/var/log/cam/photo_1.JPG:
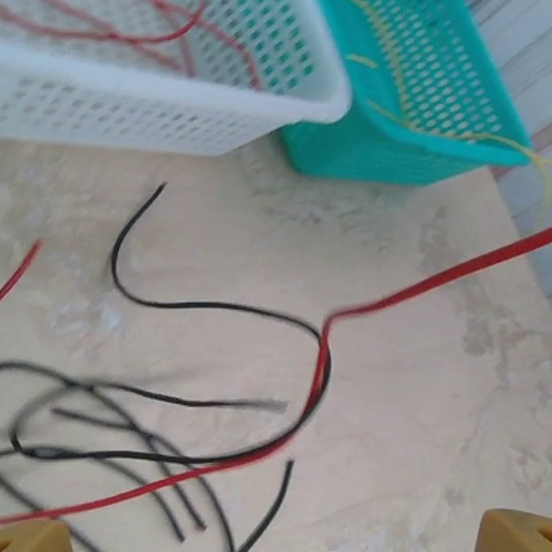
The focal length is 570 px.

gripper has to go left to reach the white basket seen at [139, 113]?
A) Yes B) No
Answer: A
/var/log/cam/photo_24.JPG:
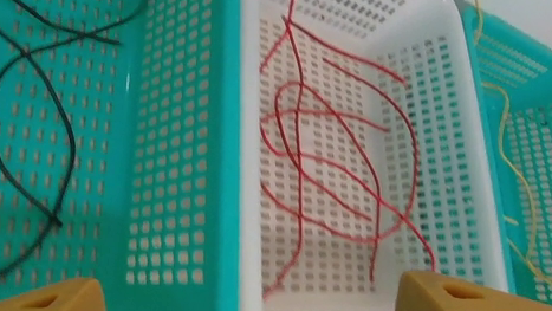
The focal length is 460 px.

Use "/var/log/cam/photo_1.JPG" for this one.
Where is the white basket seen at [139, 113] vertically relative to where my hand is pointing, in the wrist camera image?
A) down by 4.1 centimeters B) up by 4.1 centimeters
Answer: B
